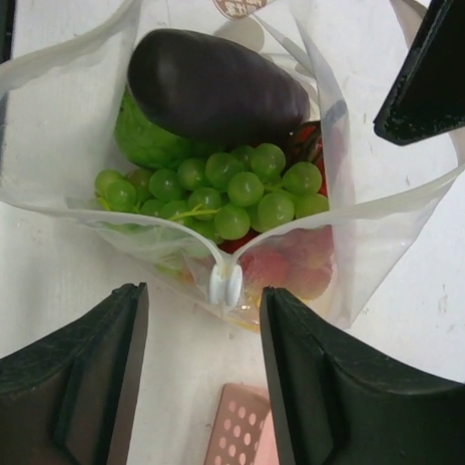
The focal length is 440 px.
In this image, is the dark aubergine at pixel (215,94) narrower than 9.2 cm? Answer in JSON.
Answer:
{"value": true}
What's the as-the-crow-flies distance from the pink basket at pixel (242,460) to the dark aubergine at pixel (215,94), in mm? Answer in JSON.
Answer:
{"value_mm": 256}
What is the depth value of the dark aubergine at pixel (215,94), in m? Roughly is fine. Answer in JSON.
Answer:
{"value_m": 0.19}
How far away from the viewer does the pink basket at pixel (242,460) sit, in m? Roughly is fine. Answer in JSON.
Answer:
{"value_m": 0.31}
